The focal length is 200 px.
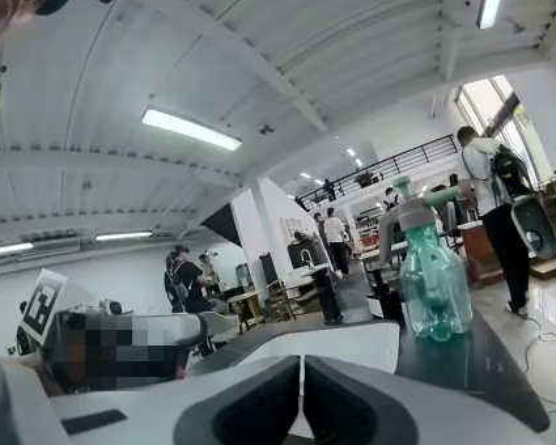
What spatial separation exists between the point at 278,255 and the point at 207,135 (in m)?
2.164

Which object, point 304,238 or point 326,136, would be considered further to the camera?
point 304,238

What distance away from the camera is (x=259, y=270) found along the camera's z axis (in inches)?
163.06

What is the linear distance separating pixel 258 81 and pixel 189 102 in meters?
0.760

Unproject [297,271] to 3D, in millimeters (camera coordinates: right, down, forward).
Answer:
(263, 665, 2607)

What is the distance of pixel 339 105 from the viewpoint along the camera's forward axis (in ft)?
8.696

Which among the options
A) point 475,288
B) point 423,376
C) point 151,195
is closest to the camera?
point 423,376

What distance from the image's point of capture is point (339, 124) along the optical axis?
2.788m

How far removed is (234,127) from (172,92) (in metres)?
0.985

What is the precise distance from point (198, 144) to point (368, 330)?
2.989 m

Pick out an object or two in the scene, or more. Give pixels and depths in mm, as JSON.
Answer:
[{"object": "spray bottle", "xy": [432, 274], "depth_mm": 281}]

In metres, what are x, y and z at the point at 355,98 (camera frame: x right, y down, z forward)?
(1.047, -1.818, 2.557)

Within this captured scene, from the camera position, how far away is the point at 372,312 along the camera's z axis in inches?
19.33

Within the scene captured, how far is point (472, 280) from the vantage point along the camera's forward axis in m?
1.716

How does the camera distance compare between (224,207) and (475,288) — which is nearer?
(475,288)

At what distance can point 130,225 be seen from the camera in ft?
12.514

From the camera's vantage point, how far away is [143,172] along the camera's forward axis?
2500mm

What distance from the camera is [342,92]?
7.844 ft
